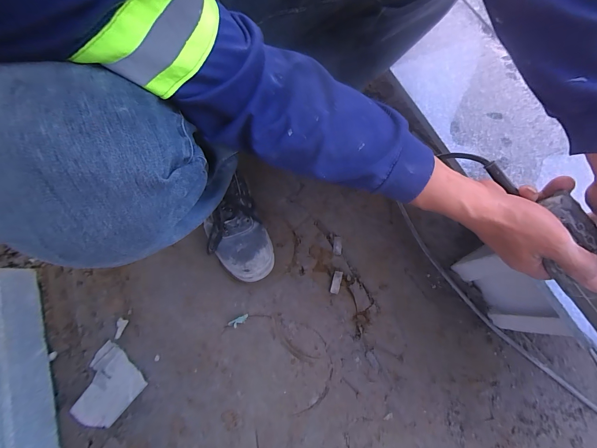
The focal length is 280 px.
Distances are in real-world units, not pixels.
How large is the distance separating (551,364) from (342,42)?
682 millimetres

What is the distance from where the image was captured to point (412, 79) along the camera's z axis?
46.6 centimetres

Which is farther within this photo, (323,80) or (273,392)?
(273,392)

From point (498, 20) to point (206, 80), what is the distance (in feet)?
0.835

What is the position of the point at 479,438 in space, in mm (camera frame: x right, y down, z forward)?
(317, 375, 483)

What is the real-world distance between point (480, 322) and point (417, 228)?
21.8 centimetres

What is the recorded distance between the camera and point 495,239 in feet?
0.940

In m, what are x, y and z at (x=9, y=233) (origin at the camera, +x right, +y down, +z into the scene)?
(-0.150, 0.005, 0.143)

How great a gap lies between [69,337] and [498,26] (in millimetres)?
782

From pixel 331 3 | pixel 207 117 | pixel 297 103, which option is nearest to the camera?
pixel 207 117

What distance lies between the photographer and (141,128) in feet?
0.519

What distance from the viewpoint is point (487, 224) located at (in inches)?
10.91

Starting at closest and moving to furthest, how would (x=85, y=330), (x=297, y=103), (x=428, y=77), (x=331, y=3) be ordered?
(x=297, y=103) → (x=331, y=3) → (x=428, y=77) → (x=85, y=330)

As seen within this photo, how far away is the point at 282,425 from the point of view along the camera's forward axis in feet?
1.643

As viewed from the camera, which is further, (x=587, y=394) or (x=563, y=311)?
(x=587, y=394)

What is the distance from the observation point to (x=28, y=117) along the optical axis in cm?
12.9

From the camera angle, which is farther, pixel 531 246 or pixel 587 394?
pixel 587 394

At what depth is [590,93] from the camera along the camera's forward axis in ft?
0.738

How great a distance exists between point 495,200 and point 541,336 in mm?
457

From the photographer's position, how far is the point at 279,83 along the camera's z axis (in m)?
0.251

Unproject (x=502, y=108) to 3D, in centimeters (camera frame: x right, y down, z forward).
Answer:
(33.3, -18.8, 45.0)

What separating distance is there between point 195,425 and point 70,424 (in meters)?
0.218

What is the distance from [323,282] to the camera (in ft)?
1.870
